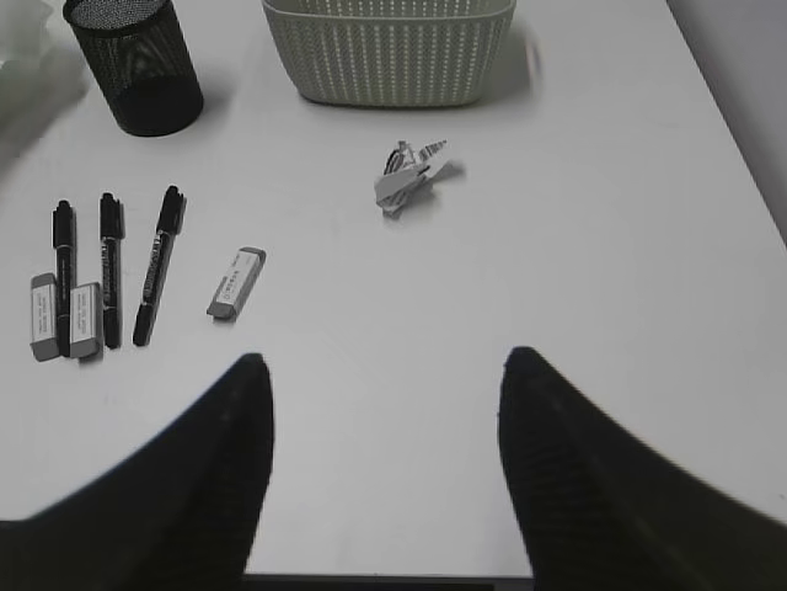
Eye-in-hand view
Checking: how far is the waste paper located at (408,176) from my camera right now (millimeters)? roughly 433 millimeters
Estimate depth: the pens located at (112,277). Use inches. roughly 16.2 inches
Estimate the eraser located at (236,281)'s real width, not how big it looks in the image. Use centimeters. roughly 2.1 centimeters
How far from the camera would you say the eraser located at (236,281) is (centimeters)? roughly 40.0 centimeters
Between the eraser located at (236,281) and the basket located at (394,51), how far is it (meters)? roughly 0.215 meters
